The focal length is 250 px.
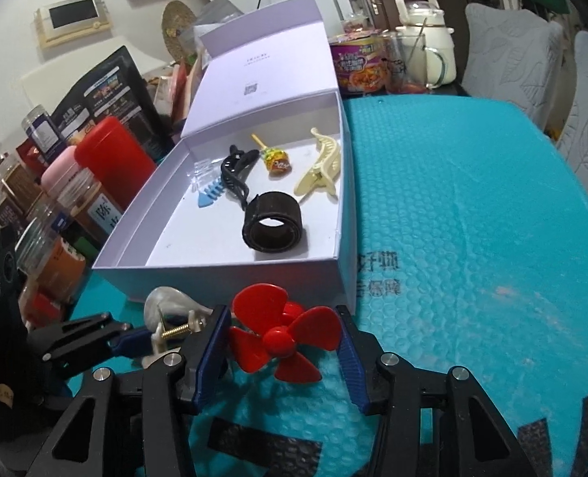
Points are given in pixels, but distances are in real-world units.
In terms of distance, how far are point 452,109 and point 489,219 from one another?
0.598ft

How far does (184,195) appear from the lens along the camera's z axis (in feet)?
0.997

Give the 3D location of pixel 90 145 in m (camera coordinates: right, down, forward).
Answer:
(-0.305, -0.145, 0.267)

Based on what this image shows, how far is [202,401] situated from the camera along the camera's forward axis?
63 mm

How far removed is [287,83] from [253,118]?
6.3 cm

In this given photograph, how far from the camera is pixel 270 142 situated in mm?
300

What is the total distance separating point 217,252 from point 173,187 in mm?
138

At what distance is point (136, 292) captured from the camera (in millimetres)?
188

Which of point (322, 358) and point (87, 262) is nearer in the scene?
point (322, 358)

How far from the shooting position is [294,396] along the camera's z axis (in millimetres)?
121

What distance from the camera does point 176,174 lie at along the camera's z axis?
29.6 cm

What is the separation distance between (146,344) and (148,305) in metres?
0.028

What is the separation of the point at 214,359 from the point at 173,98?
0.456 meters

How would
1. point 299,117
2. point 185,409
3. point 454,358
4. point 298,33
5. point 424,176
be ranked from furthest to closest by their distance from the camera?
point 298,33 > point 299,117 > point 424,176 > point 454,358 > point 185,409

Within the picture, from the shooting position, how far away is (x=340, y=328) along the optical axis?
9.8 cm

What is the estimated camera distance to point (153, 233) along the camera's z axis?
0.255 m

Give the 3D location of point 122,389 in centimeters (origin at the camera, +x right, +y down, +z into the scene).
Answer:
(-5.6, 5.0, 5.6)

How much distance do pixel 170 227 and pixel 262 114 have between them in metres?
0.173

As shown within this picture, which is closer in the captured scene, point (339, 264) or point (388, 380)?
point (388, 380)

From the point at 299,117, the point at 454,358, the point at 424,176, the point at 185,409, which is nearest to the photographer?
the point at 185,409

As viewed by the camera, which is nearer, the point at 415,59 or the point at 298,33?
the point at 415,59

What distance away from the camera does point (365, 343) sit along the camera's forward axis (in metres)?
0.087

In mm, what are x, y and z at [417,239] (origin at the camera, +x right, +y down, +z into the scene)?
(87, 0, 161)
